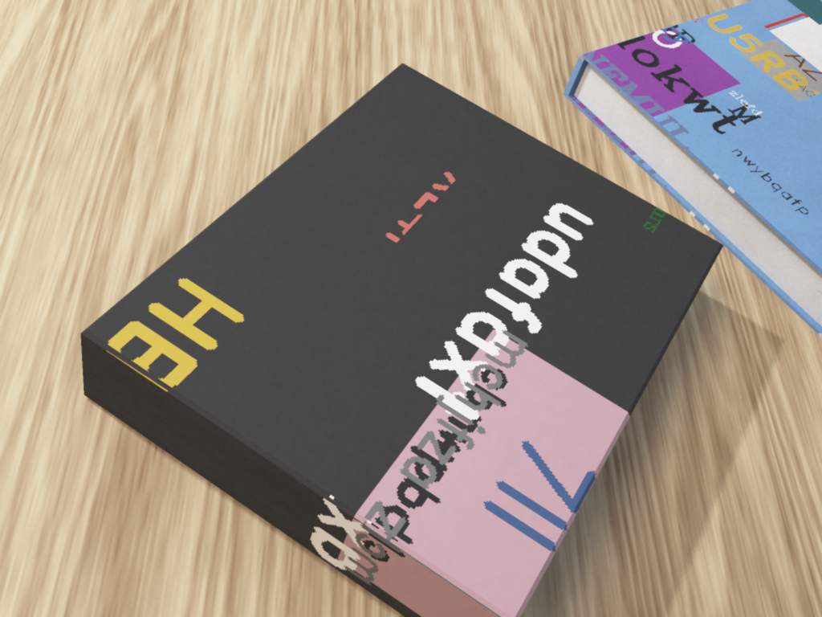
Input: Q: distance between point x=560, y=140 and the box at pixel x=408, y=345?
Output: Somewhere around 11.2 centimeters.
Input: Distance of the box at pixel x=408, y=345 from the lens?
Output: Somewhere near 19.1 centimeters.
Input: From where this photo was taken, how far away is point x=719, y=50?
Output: Depth: 29.9 centimeters.
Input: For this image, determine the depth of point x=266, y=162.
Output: 24.6 centimeters from the camera.
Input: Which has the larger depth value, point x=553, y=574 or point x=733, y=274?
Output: Point x=733, y=274, by depth.
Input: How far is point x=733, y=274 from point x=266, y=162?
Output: About 12.6 centimeters apart.
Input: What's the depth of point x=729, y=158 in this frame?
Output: 26.5 centimeters, roughly.
